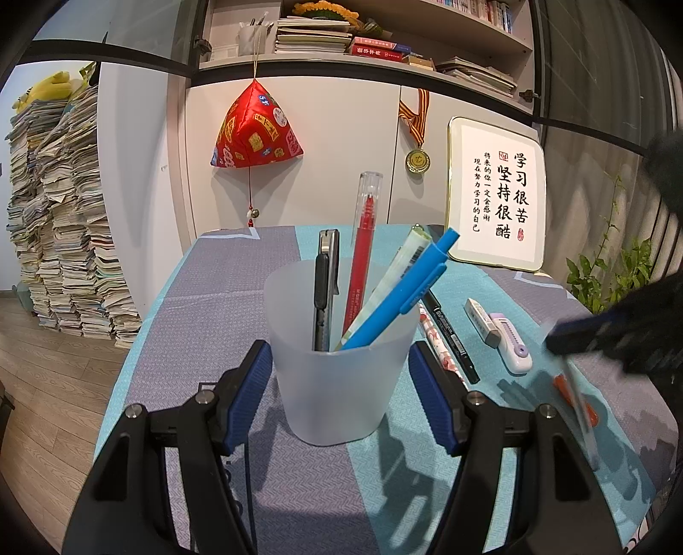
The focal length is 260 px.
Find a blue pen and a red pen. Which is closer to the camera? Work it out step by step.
Blue pen: at (430, 264), depth: about 9.3 cm
Red pen: at (371, 180), depth: about 13.1 cm
Comparison: 9.3 < 13.1
Answer: blue pen
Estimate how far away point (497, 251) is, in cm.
35.3
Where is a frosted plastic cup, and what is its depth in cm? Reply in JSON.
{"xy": [335, 395], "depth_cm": 10.1}
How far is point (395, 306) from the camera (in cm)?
10.1
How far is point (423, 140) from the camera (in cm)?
57.1
